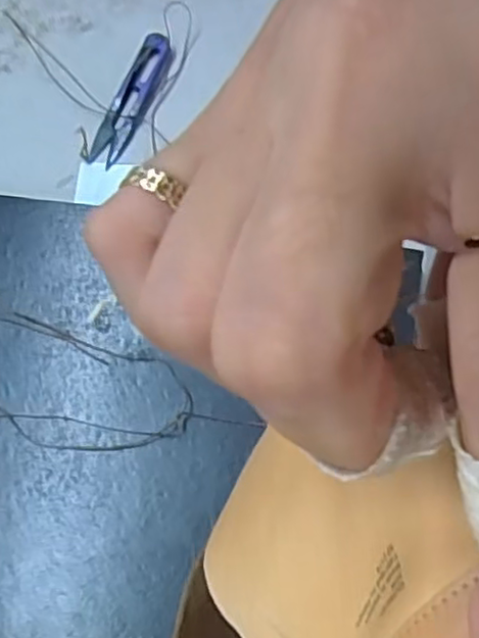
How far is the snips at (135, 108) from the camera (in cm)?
45.0
